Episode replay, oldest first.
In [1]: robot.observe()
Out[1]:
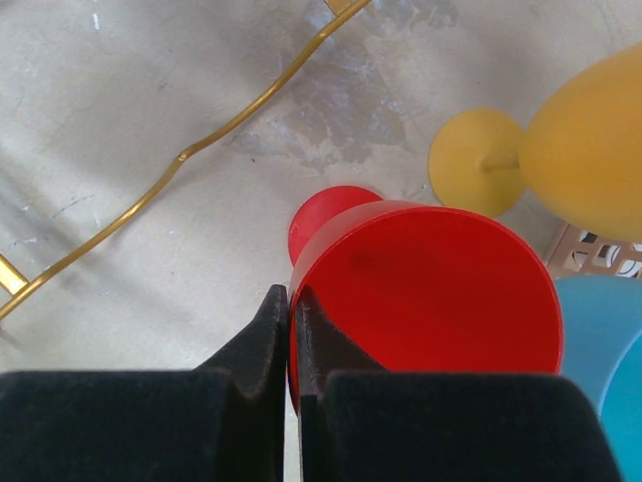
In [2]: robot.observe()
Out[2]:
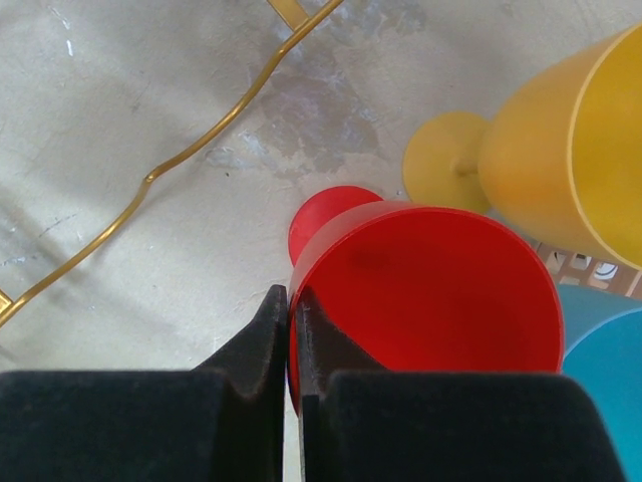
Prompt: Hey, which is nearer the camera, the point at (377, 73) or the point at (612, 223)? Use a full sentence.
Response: Of the point at (377, 73) and the point at (612, 223), nearest the camera position is the point at (612, 223).

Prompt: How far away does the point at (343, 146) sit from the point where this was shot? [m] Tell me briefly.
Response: The point at (343, 146) sits 0.293 m from the camera.

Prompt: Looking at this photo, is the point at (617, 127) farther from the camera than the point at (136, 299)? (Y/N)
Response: N

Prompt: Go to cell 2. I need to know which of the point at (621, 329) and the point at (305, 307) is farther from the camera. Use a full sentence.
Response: Out of the point at (621, 329) and the point at (305, 307), the one further from the camera is the point at (621, 329).

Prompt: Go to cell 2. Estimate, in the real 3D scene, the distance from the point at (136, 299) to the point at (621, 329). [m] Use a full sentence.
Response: The estimated distance from the point at (621, 329) to the point at (136, 299) is 0.268 m.

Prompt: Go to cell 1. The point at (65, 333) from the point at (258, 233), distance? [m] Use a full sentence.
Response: The distance from the point at (65, 333) to the point at (258, 233) is 0.142 m.

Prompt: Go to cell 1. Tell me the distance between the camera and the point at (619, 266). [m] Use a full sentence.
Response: The camera sees the point at (619, 266) at a depth of 0.263 m.

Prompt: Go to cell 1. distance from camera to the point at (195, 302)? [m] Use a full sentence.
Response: The camera is separated from the point at (195, 302) by 0.283 m.

